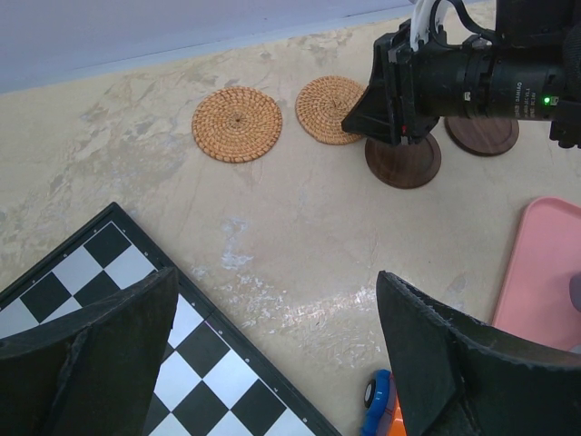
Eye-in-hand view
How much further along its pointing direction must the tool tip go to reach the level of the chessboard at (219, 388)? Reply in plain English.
Estimated 0.6 inches.

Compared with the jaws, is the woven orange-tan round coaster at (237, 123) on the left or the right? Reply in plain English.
Pretty sure it's left.

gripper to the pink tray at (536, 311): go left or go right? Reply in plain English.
Easy: right.

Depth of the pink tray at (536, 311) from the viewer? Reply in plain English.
Maybe 14.1 inches.

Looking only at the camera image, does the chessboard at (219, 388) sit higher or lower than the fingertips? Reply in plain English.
In the camera image, the chessboard at (219, 388) appears lower than the fingertips.

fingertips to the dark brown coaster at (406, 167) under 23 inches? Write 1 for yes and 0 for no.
1

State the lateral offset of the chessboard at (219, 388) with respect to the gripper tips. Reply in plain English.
About 2.3 inches to the left, I think.

